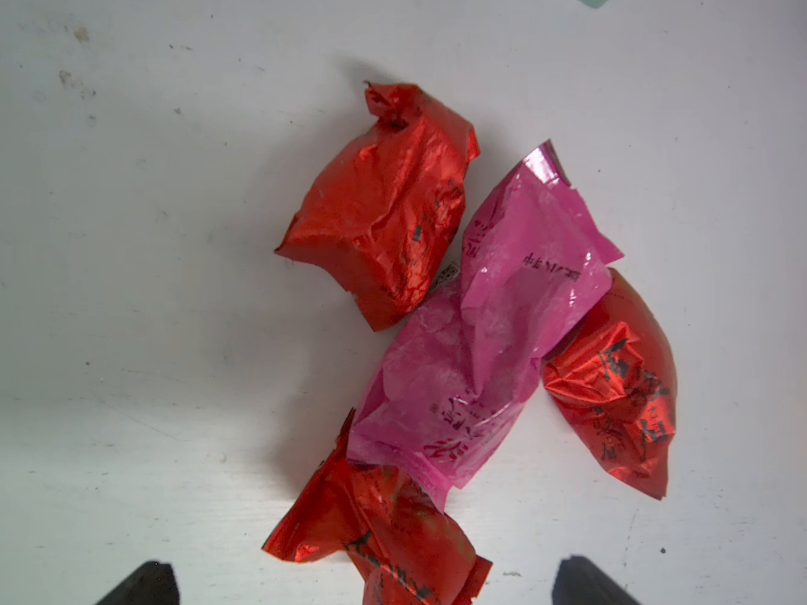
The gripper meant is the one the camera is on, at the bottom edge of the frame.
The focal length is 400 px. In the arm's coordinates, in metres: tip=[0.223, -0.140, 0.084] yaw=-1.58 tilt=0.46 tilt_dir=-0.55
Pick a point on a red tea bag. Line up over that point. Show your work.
Red tea bag: pixel (365, 513)
Where the gripper would land: (340, 498)
Offset right in the picture ≈ 0.008 m
Offset up in the picture ≈ -0.004 m
Picture right, in the arm's axes = (cos(yaw), sin(yaw)) = (cos(-1.58), sin(-1.58)) = (-0.009, -1.000)
Picture up, in the arm's axes = (-sin(yaw), cos(yaw)) = (1.000, -0.009)
Move = offset right × picture right + offset up × picture up = 0.008 × (-0.009, -1.000) + (-0.004) × (1.000, -0.009) = (-0.004, -0.008) m
New position = tip + move = (0.223, -0.140) + (-0.004, -0.008) = (0.219, -0.148) m
Distance to move = √((-0.004)² + (-0.008)²) = 0.009 m
Lined up to begin with (within 0.02 m)? 0.009 < 0.02, so yes
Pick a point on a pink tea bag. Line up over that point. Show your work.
Pink tea bag: pixel (453, 386)
Where the gripper would land: (340, 498)
Offset right in the picture ≈ 0.038 m
Offset up in the picture ≈ 0.036 m
Picture right, in the arm's axes = (cos(yaw), sin(yaw)) = (cos(-1.58), sin(-1.58)) = (-0.009, -1.000)
Picture up, in the arm's axes = (-sin(yaw), cos(yaw)) = (1.000, -0.009)
Move = offset right × picture right + offset up × picture up = 0.038 × (-0.009, -1.000) + 0.036 × (1.000, -0.009) = (0.036, -0.038) m
New position = tip + move = (0.223, -0.140) + (0.036, -0.038) = (0.259, -0.178) m
Distance to move = √(0.036² + (-0.038)²) = 0.052 m
Lined up to begin with (within 0.02 m)? 0.052 ≥ 0.02, so no
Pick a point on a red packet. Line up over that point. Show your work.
Red packet: pixel (608, 378)
Where the gripper would land: (340, 498)
Offset right in the picture ≈ 0.113 m
Offset up in the picture ≈ 0.034 m
Picture right, in the arm's axes = (cos(yaw), sin(yaw)) = (cos(-1.58), sin(-1.58)) = (-0.009, -1.000)
Picture up, in the arm's axes = (-sin(yaw), cos(yaw)) = (1.000, -0.009)
Move = offset right × picture right + offset up × picture up = 0.113 × (-0.009, -1.000) + 0.034 × (1.000, -0.009) = (0.033, -0.113) m
New position = tip + move = (0.223, -0.140) + (0.033, -0.113) = (0.256, -0.253) m
Distance to move = √(0.033² + (-0.113)²) = 0.118 m
Lined up to begin with (within 0.02 m)? 0.118 ≥ 0.02, so no
